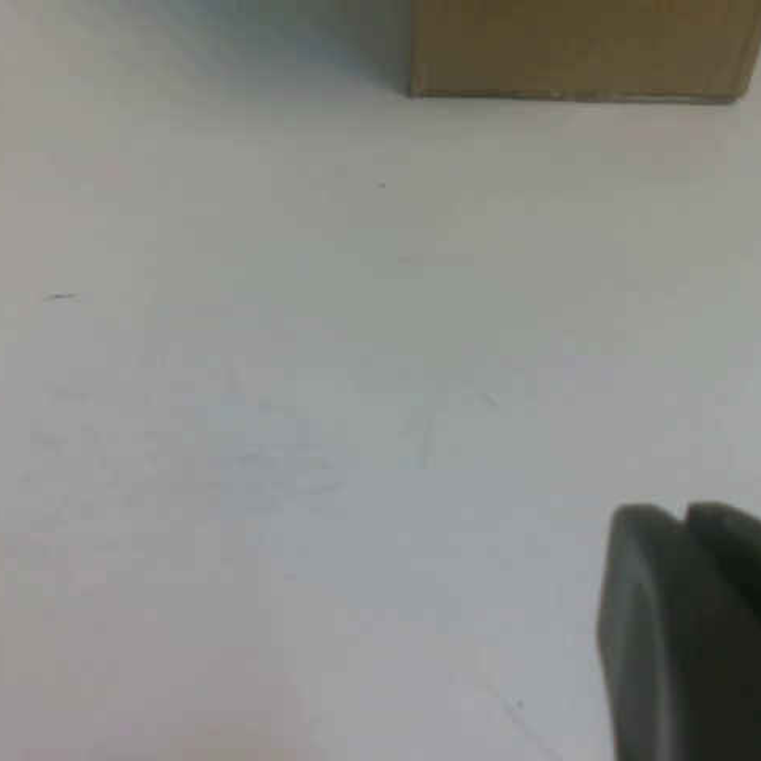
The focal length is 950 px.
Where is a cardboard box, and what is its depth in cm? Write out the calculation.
Location: (590, 49)
Edge pixels: (411, 51), (758, 51)
Size in the image = 758 - 411 = 347 px
Real size ≈ 15.4 cm
Distance from the camera = focal length · real size / size in the image = 950 · 15.4 / 347 = 42.2 cm
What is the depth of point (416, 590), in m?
0.26
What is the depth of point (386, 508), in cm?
28.7
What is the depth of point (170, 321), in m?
0.35
